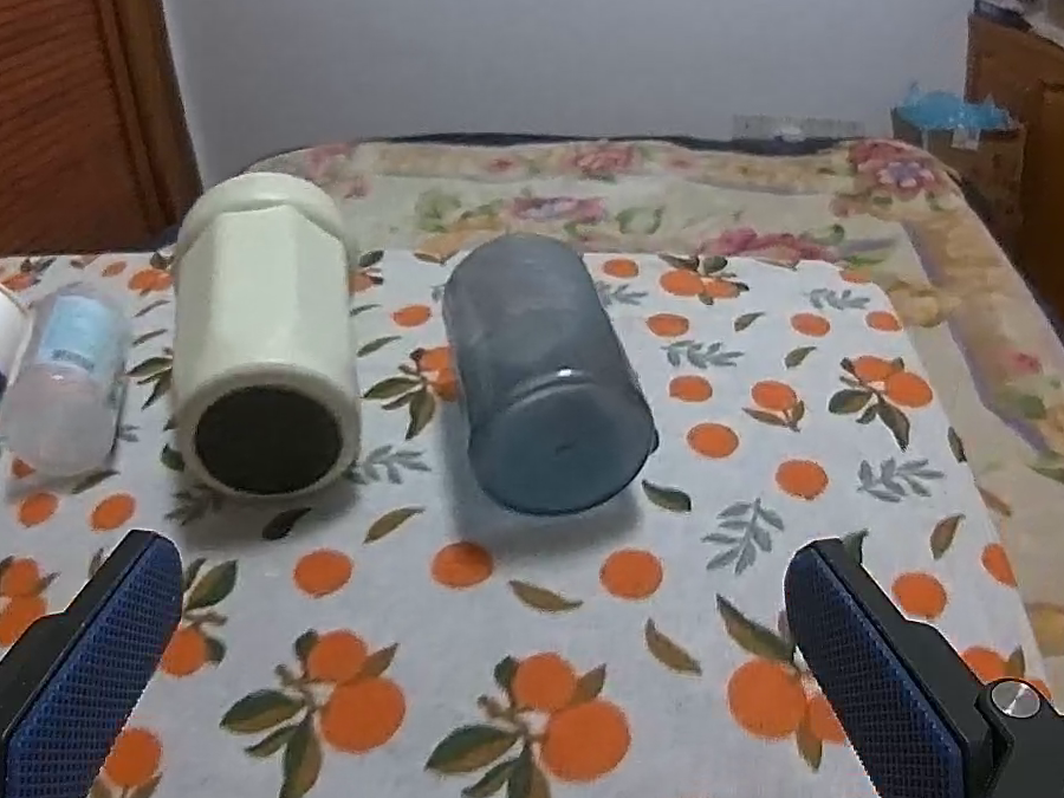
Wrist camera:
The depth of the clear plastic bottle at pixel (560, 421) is 9 inches.
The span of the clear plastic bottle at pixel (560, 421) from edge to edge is 2 inches.
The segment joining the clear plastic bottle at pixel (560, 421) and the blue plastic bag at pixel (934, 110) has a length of 76 inches.
